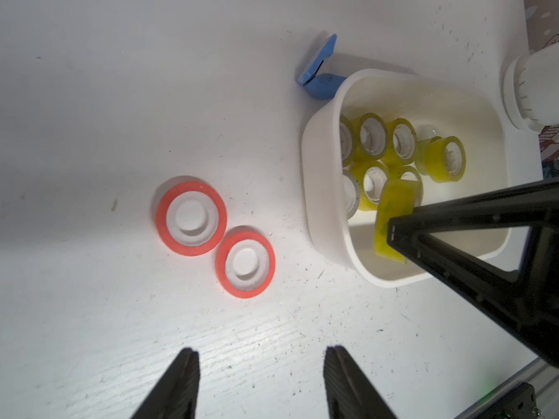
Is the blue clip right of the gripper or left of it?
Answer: right
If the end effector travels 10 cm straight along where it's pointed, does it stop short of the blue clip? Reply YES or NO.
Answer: YES
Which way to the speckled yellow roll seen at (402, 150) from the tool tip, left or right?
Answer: right
